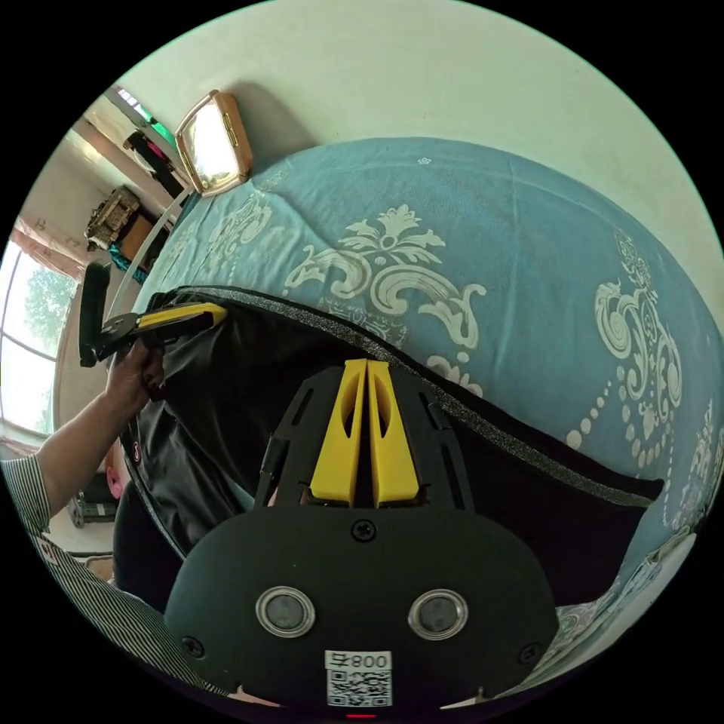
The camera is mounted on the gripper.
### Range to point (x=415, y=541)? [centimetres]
4.3cm

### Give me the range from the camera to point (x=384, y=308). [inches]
8.8in

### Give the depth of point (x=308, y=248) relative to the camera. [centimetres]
27.7cm

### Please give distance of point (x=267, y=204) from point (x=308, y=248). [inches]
9.4in

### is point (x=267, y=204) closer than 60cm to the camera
Yes

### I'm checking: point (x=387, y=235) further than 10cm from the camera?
Yes

